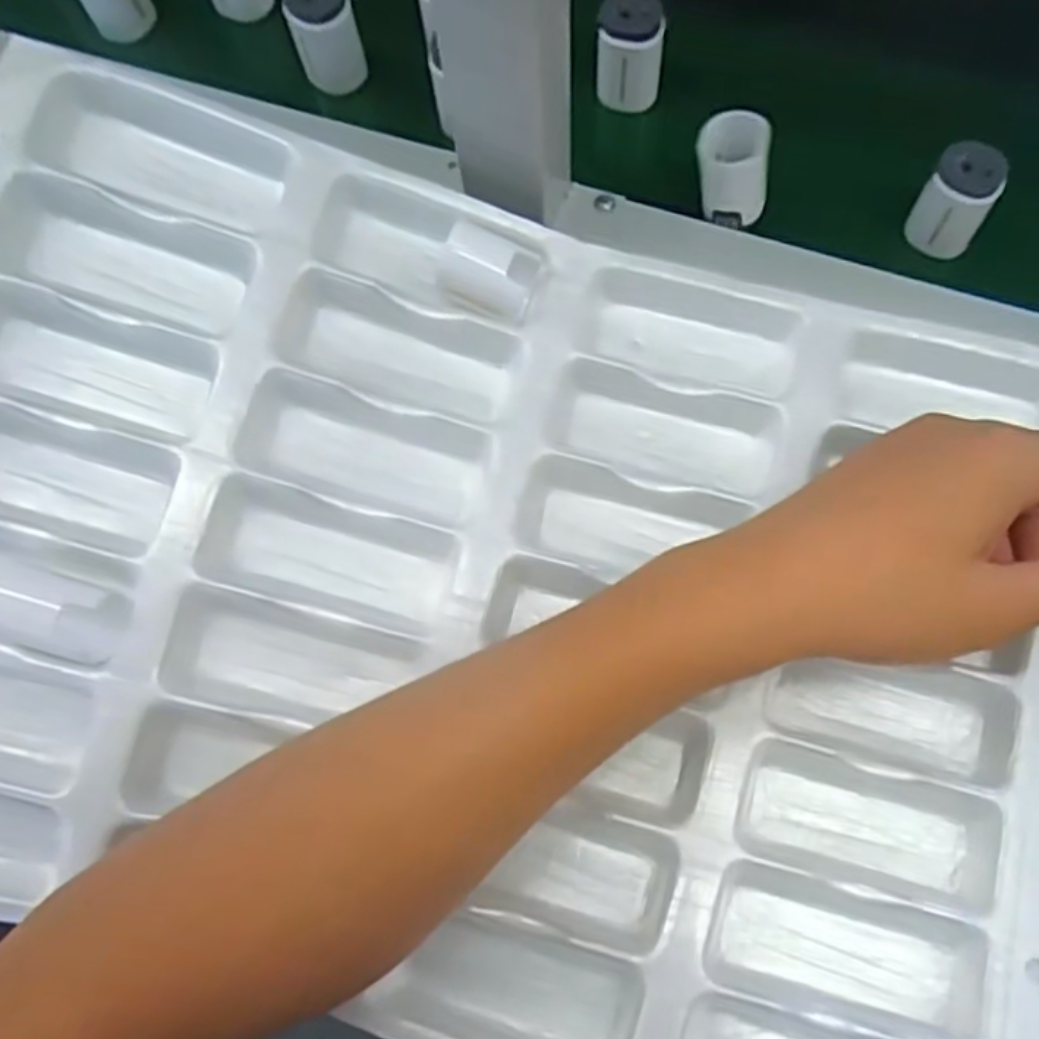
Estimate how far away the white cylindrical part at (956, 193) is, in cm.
36.8
